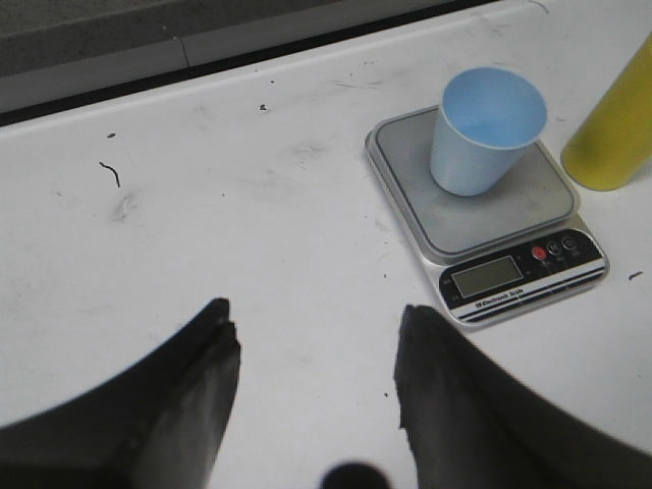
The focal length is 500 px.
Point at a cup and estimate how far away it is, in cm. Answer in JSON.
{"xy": [484, 132], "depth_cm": 39.7}
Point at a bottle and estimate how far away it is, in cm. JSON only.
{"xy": [617, 128], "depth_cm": 41.1}
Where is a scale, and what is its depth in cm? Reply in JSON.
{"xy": [489, 210], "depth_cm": 41.2}
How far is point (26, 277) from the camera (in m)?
0.41
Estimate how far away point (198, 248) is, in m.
0.43
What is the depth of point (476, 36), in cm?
56.7
